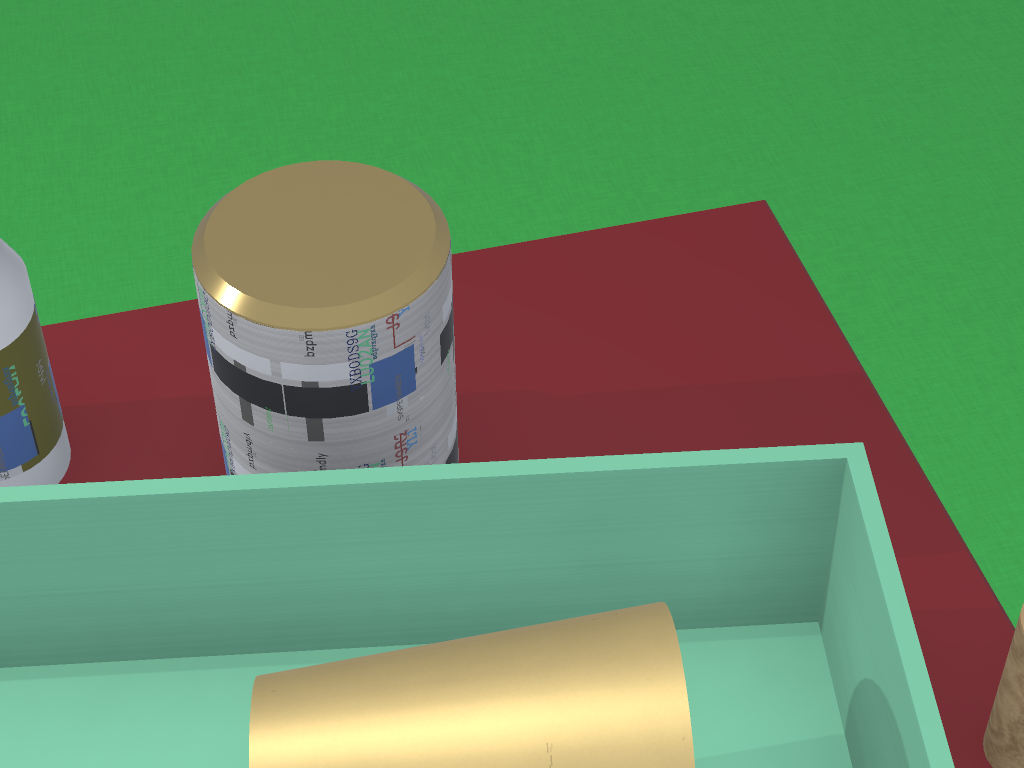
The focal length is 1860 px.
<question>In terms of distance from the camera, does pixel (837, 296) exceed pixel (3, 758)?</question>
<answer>yes</answer>
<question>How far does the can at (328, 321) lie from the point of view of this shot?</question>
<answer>50.7 centimeters</answer>
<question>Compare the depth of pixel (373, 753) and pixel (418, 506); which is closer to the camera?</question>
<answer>pixel (373, 753)</answer>
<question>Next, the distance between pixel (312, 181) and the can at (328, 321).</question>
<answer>5.9 centimeters</answer>
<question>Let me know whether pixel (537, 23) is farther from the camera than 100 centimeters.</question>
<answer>yes</answer>
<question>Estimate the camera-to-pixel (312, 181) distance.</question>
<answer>54.7 centimeters</answer>
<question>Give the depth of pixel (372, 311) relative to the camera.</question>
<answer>51.0 centimeters</answer>
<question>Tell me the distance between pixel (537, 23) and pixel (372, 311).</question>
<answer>200.7 centimeters</answer>
